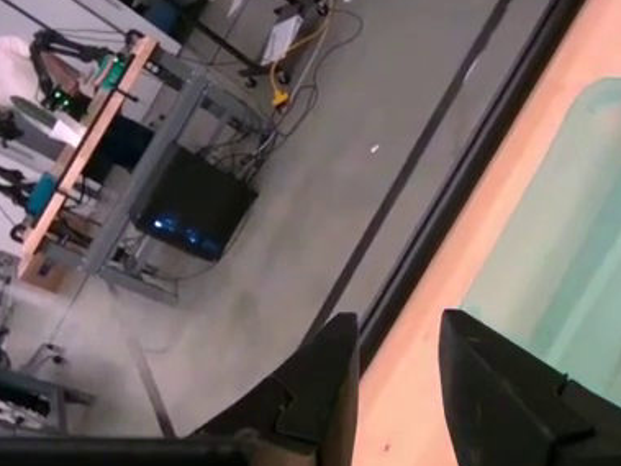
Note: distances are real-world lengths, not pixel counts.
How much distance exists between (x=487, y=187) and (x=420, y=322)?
0.13 metres

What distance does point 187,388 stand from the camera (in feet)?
8.60

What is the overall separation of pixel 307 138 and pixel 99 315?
239.4 cm

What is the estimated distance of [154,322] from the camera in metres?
3.31

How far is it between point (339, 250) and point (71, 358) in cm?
302.7

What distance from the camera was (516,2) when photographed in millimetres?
1987

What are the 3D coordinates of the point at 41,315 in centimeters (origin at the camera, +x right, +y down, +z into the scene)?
(-251.5, 78.2, 509.3)

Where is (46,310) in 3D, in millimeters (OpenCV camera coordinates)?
(-2504, 746, 5166)

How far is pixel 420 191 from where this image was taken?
1.92 meters

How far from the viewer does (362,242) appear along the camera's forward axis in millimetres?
2048

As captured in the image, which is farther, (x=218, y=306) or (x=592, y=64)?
(x=218, y=306)

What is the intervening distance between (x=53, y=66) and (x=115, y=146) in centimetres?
56.9

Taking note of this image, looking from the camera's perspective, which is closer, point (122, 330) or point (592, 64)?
point (592, 64)

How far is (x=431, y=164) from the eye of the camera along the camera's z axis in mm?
1938

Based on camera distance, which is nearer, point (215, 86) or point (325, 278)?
point (325, 278)

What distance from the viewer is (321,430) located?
0.204ft

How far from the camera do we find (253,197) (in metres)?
3.02

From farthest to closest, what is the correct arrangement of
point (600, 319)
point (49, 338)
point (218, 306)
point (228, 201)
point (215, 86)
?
point (49, 338) > point (215, 86) > point (228, 201) > point (218, 306) > point (600, 319)

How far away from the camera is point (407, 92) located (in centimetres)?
229.3

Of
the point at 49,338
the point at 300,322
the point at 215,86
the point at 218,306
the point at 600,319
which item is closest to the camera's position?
the point at 600,319

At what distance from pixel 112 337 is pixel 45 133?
1.49 m

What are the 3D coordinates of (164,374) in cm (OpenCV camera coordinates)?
(-78.1, 76.6, 288.1)

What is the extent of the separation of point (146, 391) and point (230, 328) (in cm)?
79.0
